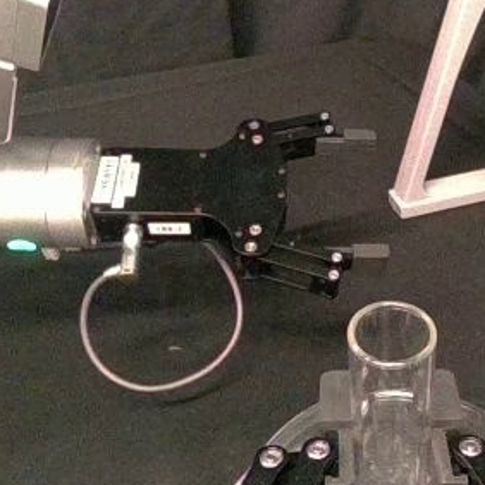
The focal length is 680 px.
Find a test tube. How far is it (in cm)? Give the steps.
Pixel: (392, 334)
Endpoints: (353, 415), (429, 415)
Size in pixels = 429 − 353 = 76 px
Physical size ≈ 1.6 cm
Distance from the camera = focal length × physical size / size in pixels = 680 × 1.6 / 76 = 14.3 cm
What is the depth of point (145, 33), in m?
0.715
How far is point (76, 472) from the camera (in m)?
0.336
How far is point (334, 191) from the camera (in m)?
0.544
